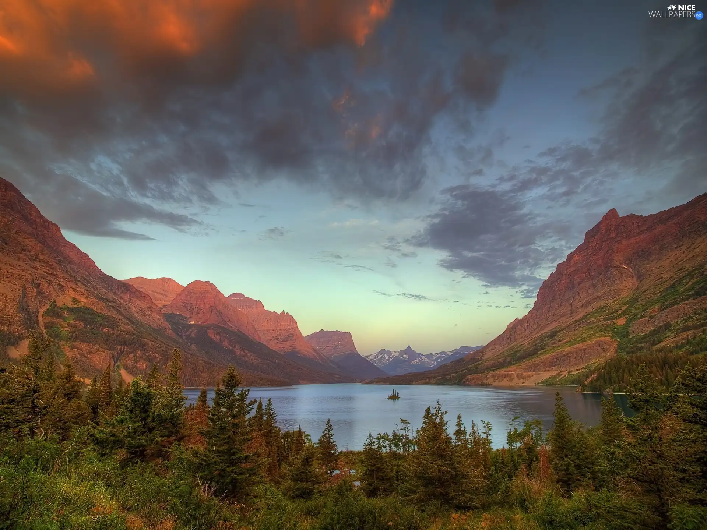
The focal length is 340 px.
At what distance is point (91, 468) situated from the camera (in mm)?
14859

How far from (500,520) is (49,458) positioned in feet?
64.3

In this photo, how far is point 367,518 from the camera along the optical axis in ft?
44.2

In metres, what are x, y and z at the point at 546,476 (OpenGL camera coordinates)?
(21.05, -23.10, -37.22)

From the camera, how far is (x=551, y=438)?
130 ft

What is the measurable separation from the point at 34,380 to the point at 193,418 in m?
23.2

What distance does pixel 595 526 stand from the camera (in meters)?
12.3

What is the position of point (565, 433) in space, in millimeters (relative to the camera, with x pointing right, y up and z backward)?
(24188, -19229, -38969)

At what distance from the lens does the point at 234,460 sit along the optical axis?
81.2 feet

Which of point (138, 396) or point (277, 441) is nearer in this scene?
point (138, 396)

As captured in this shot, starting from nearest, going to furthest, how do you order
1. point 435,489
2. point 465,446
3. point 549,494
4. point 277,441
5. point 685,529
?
point 685,529 → point 549,494 → point 435,489 → point 465,446 → point 277,441

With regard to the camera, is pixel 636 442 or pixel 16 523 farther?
pixel 636 442

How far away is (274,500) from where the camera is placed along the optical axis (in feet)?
75.5

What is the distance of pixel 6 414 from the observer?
31750 mm

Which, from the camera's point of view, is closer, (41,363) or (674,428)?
(674,428)

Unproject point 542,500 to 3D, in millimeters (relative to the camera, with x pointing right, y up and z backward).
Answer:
(9355, -11650, -16891)

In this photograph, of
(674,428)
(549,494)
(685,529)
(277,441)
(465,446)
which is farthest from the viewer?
(277,441)

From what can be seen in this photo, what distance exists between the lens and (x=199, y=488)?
49.5ft

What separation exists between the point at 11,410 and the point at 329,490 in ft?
102

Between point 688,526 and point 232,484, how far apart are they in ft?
81.8

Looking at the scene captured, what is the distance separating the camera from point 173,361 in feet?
135

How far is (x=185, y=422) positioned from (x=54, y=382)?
32.7 metres

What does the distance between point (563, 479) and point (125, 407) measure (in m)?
43.3
